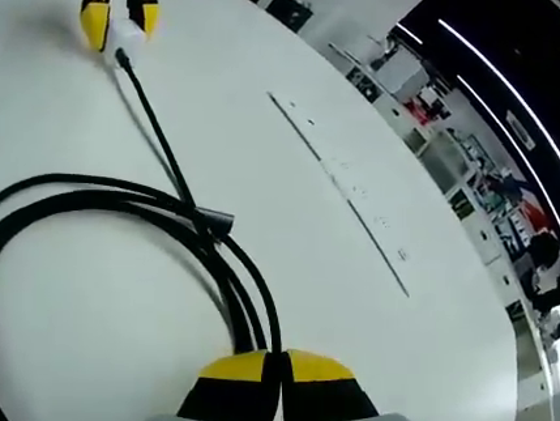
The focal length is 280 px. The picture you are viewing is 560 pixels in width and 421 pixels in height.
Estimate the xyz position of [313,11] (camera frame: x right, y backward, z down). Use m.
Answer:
(0.365, -2.367, -2.141)

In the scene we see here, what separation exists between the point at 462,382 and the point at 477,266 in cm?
44.6

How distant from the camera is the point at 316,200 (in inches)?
10.02

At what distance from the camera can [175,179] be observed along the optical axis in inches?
6.69

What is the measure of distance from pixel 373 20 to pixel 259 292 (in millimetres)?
3502

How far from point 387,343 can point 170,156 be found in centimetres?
21.7

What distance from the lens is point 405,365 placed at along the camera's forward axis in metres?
0.191

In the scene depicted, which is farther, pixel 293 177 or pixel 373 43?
pixel 373 43

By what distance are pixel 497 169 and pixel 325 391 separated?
23.021ft

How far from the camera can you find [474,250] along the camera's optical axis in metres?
0.647

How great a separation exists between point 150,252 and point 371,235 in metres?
0.223

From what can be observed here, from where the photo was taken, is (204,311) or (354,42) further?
(354,42)

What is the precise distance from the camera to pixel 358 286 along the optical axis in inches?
8.45

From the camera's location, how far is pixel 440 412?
179mm

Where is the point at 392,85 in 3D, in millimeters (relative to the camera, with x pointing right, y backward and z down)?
(968, -2082, -1098)

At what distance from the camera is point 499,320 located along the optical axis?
49.3 cm

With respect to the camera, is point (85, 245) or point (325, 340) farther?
point (325, 340)

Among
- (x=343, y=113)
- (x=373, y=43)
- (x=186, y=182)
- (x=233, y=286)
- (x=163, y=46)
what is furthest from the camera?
(x=373, y=43)

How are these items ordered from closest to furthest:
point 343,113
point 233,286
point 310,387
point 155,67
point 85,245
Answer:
point 310,387, point 85,245, point 233,286, point 155,67, point 343,113

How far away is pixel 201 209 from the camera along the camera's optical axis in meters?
0.151

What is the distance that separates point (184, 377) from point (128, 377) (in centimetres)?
2.6

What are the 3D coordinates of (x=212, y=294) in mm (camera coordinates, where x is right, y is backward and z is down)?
(-36, -137, 44)

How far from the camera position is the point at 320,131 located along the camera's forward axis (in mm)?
375
